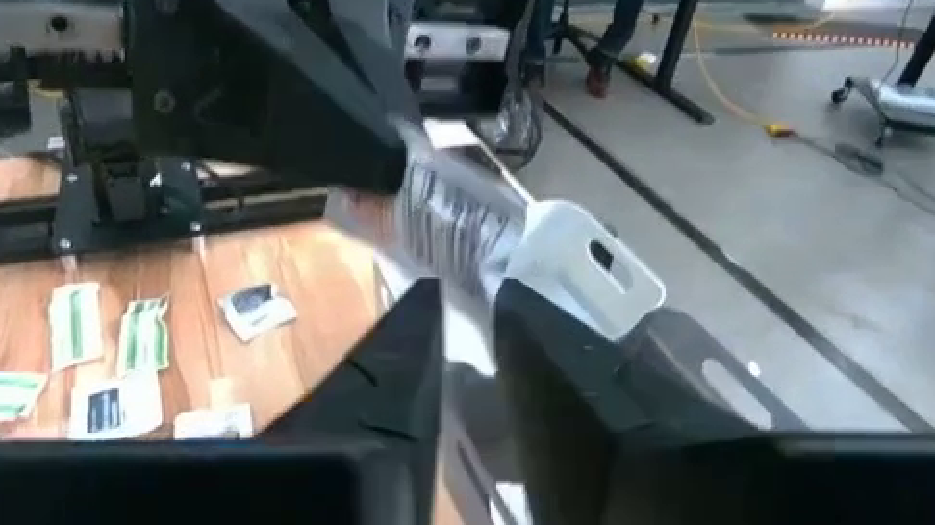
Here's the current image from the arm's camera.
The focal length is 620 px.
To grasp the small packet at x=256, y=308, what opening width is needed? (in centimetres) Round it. My estimate is 5 centimeters.
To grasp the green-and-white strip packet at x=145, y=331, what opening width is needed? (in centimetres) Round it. My estimate is 4 centimeters.
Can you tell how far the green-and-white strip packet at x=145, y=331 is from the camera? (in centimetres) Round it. The depth is 47 centimeters.
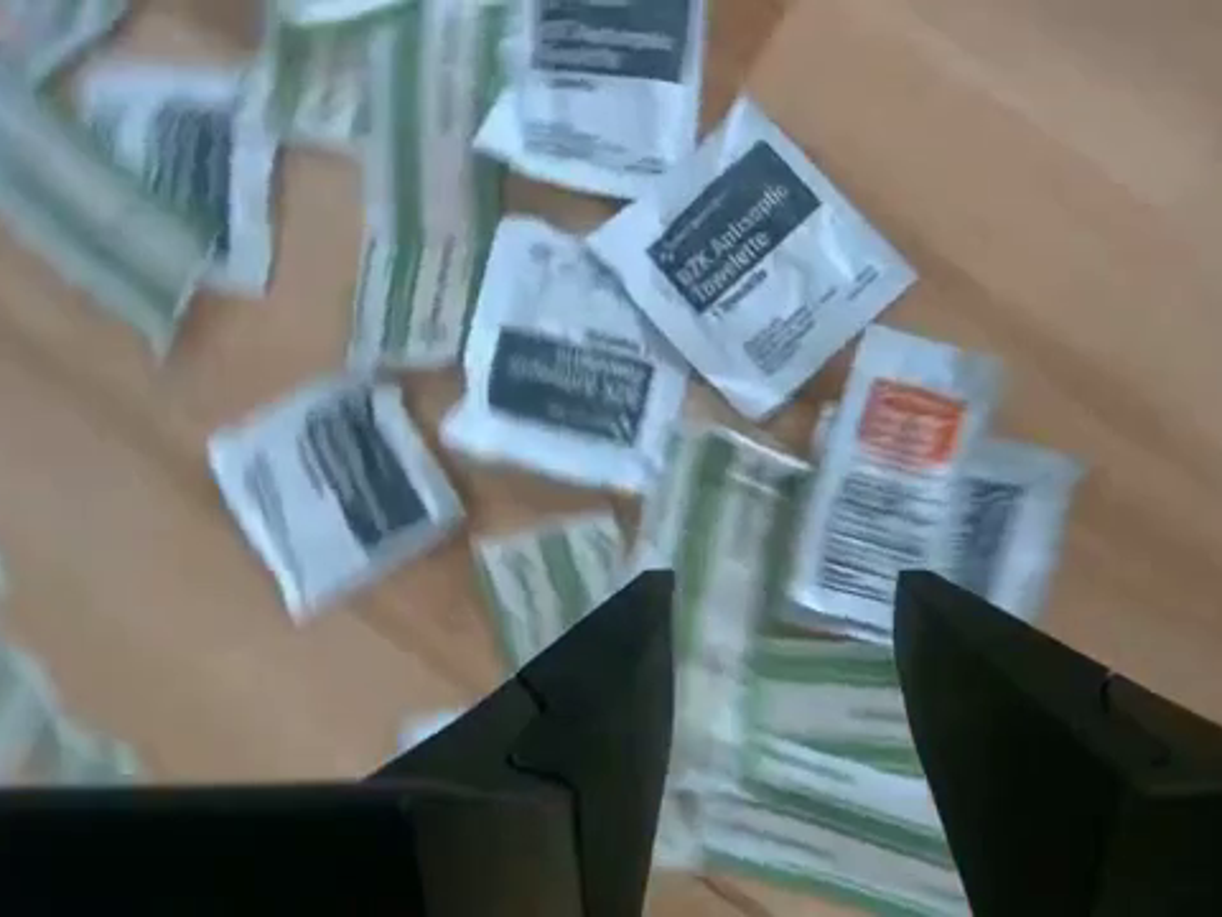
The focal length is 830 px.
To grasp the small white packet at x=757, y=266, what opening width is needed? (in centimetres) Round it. My estimate is 5 centimeters.
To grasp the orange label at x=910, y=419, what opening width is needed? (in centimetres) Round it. My estimate is 2 centimeters.
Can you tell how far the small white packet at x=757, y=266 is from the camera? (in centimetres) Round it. The depth is 18 centimeters.
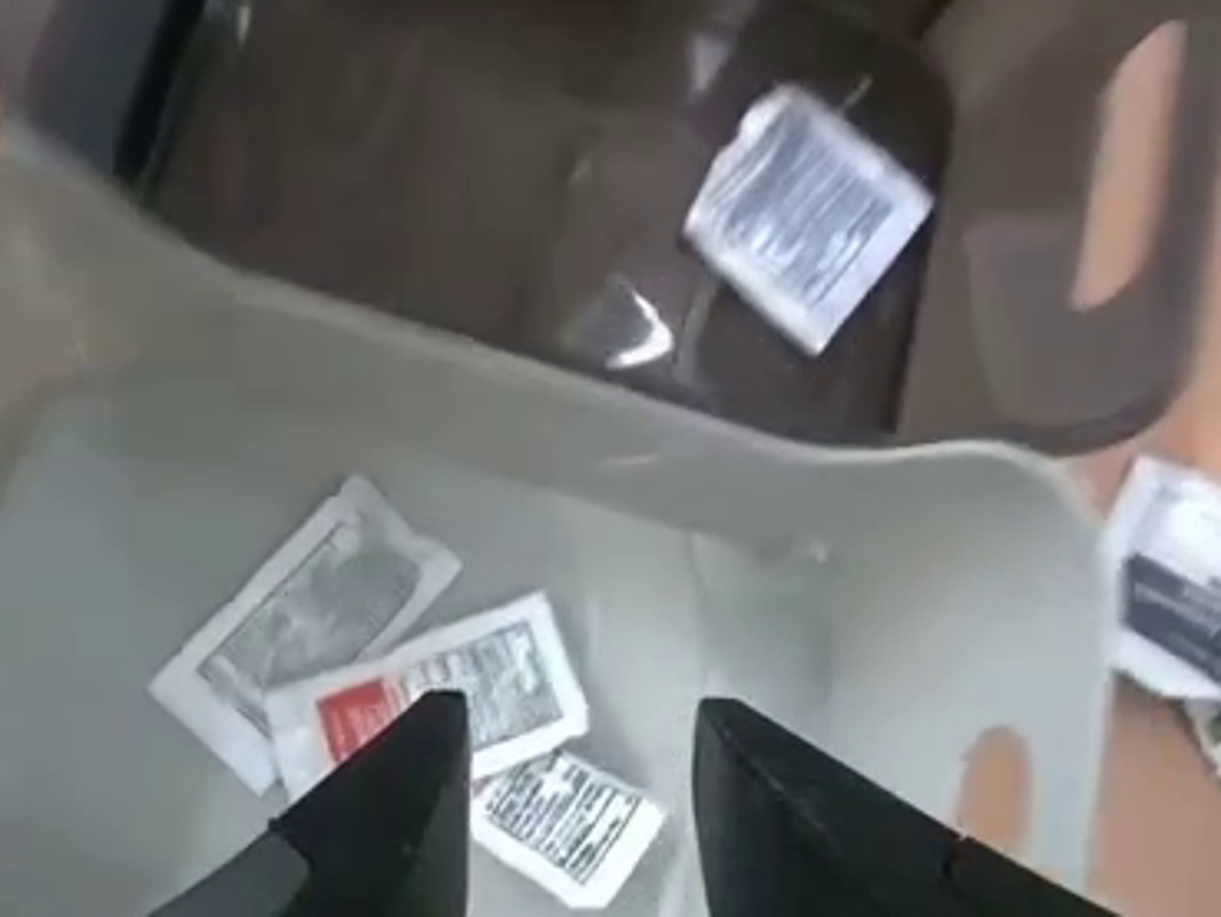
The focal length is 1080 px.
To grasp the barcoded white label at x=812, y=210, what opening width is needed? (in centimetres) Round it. My estimate is 5 centimeters.
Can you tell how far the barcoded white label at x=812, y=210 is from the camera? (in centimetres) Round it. The depth is 25 centimeters.
